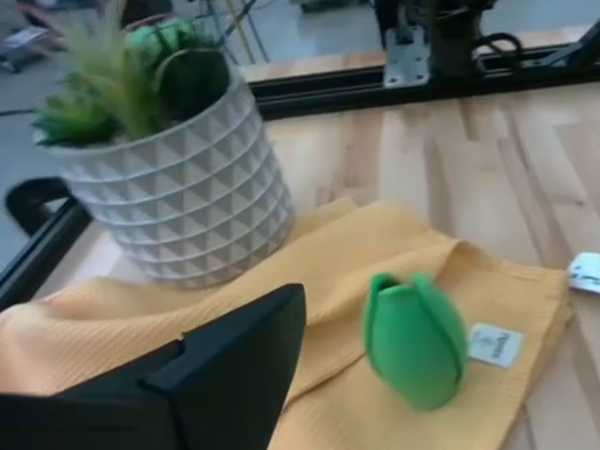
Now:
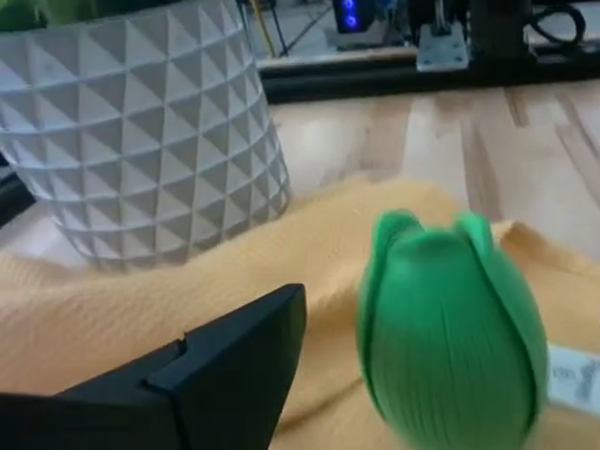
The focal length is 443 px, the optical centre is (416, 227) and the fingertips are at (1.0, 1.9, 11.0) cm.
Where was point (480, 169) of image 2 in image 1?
[438, 183]
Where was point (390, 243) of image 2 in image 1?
[378, 292]
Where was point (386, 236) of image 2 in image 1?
[376, 287]
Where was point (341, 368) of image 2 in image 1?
[351, 348]
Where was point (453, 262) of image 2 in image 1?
[410, 302]
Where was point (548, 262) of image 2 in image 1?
[482, 266]
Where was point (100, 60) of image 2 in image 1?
[169, 156]
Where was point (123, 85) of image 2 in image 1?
[183, 169]
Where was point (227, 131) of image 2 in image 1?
[251, 184]
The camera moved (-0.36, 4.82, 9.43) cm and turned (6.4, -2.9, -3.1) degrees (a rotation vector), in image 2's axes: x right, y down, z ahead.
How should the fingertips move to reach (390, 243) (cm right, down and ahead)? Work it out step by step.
In image 1: (378, 292)
Lens distortion: small
With the camera's turn undone = (378, 292) rotated by (-6.4, 2.9, 3.1) degrees = (395, 342)
Shift in y = 342 - 243 = 99 px
Pixels from centre = 342 - 227 = 115 px
Depth = (focal length · move down - pixels from centre · move ahead) / shift = (443 · 4.82 - 115 · 9.43) / 99 = (2135.26 - 1084.45) / 99 = 1050.81 / 99 = 10.6 cm
Right of the camera = (x - centre x) · depth / focal length = (390 - 416) · 10.6 / 443 = -0.6 cm
Down from the camera = (y - centre y) · depth / focal length = (243 - 227) · 10.6 / 443 = 0.4 cm
Offset = (right, down, depth) - fingertips = (-0.6, 0.4, 10.6) - (1.0, 1.9, 11.0) = (-1.6, -1.5, -0.4) cm
Between the fingers? maybe
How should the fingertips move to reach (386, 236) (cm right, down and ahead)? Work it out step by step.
In image 1: (376, 287)
Lens distortion: small
With the camera's turn undone = (376, 287) rotated by (-6.4, 2.9, 3.1) degrees = (393, 336)
Shift in y = 336 - 236 = 100 px
Pixels from centre = 336 - 227 = 109 px
Depth = (focal length · move down - pixels from centre · move ahead) / shift = (443 · 4.82 - 109 · 9.43) / 100 = (2135.26 - 1027.87) / 100 = 1107.39 / 100 = 11.1 cm
Right of the camera = (x - centre x) · depth / focal length = (386 - 416) · 11.1 / 443 = -0.8 cm
Down from the camera = (y - centre y) · depth / focal length = (236 - 227) · 11.1 / 443 = 0.2 cm
Offset = (right, down, depth) - fingertips = (-0.8, 0.2, 11.1) - (1.0, 1.9, 11.0) = (-1.8, -1.7, 0.1) cm
Between the fingers? maybe
